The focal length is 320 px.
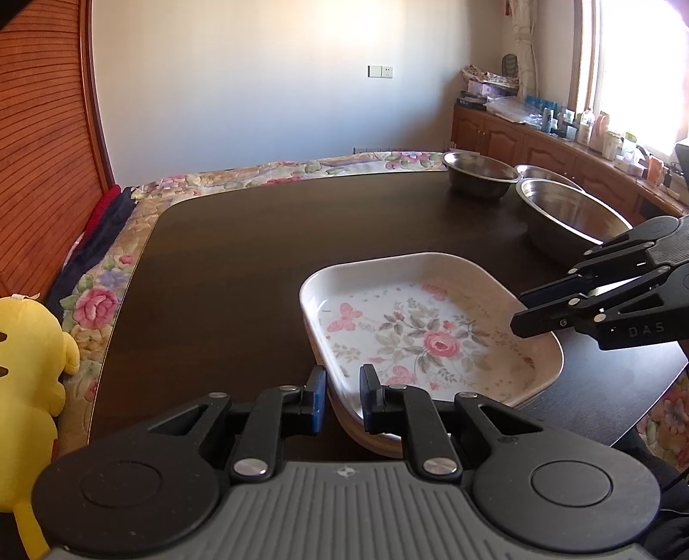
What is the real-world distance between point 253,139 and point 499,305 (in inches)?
77.75

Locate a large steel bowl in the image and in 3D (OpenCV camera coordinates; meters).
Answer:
[573, 216], at (0.303, -0.114, 0.344)

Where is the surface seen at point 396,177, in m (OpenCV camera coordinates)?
(0.074, -0.187, 0.459)

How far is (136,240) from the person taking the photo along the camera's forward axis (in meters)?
0.742

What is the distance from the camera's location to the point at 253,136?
1.749 m

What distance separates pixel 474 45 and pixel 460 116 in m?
0.587

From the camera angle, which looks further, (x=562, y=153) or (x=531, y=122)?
(x=531, y=122)

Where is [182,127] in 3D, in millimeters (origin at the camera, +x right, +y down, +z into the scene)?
(-1010, -1056, 1568)

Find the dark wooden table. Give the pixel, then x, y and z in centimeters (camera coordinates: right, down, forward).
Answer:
(237, 259), at (-10.6, -4.0, 29.4)

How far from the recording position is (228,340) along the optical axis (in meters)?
0.218

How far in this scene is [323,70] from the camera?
5.183ft

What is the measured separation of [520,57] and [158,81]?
7.348ft

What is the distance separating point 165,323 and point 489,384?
0.780 feet

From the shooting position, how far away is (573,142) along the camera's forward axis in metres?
1.213

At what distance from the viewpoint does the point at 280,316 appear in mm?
237

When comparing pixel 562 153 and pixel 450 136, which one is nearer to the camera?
pixel 562 153

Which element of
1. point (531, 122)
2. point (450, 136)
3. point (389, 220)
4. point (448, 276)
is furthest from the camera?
point (450, 136)

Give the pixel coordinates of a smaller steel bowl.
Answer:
[480,175]

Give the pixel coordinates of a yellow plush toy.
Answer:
(26,366)

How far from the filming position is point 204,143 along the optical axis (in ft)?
5.507

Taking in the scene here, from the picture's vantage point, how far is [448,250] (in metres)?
0.310
